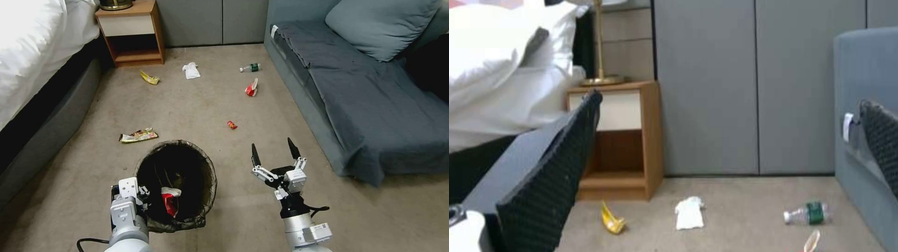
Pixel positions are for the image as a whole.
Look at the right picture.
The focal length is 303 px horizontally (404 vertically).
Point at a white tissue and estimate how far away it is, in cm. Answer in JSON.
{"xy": [689, 213], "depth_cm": 129.2}
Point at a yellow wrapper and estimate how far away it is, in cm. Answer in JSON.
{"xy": [613, 219], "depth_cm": 122.9}
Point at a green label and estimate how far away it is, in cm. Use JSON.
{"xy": [815, 213], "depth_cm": 117.1}
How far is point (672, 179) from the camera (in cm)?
174.3
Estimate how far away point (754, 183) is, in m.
1.632
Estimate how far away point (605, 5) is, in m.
1.703
